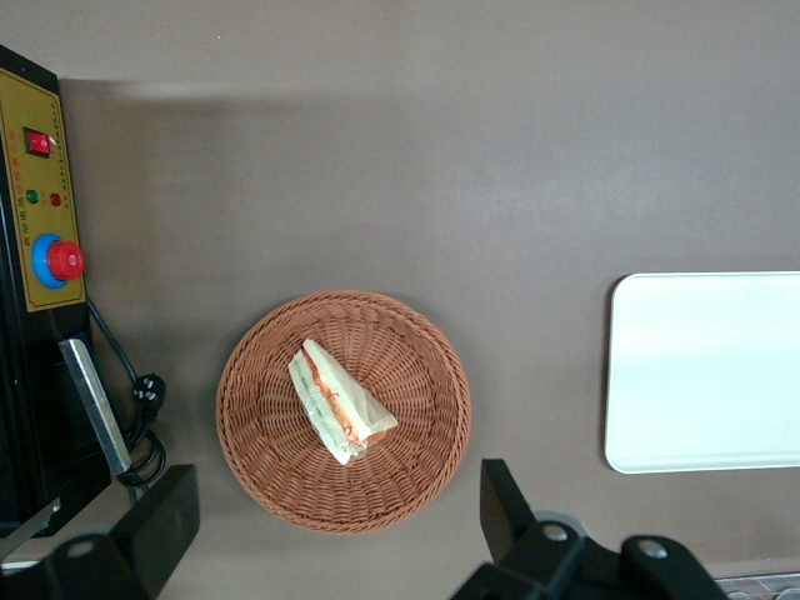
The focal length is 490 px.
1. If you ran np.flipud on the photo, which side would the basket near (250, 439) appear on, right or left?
left
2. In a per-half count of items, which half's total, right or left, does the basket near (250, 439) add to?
left
